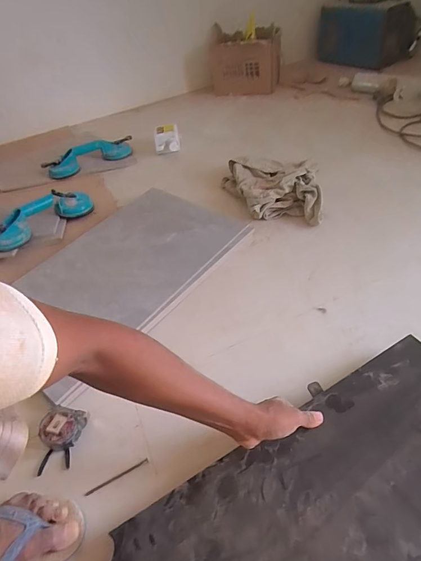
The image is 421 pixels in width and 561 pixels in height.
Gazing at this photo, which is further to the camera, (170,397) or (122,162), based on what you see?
(122,162)

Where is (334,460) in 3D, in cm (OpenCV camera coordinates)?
(17.4, 25.2, 50.2)

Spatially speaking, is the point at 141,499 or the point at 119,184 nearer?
the point at 141,499

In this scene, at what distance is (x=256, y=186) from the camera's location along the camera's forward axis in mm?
1003

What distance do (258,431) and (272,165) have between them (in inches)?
34.07

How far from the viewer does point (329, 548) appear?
1.419ft

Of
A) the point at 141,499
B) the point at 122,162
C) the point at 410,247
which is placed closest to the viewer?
the point at 141,499

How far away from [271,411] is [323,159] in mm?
935

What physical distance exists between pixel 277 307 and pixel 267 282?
0.253 feet

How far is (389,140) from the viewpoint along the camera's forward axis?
1.216 metres

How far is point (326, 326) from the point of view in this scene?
2.340 ft

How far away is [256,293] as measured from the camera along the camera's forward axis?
79.7 centimetres

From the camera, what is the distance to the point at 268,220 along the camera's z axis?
3.197 ft

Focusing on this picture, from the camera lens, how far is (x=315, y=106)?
1.514 metres

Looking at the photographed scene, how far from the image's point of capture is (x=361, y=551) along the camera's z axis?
0.426 metres

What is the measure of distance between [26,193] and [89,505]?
1.160 meters

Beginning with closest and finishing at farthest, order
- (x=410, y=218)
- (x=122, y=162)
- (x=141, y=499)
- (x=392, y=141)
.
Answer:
(x=141, y=499)
(x=410, y=218)
(x=392, y=141)
(x=122, y=162)

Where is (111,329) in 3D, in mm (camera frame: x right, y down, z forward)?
(-105, 52, 382)

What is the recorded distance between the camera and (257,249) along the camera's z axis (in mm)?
897

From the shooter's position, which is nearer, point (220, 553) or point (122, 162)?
point (220, 553)

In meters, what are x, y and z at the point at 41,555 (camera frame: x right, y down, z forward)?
(-0.230, 0.375, 0.488)

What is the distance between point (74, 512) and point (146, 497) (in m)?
0.106

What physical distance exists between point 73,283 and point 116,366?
0.532m
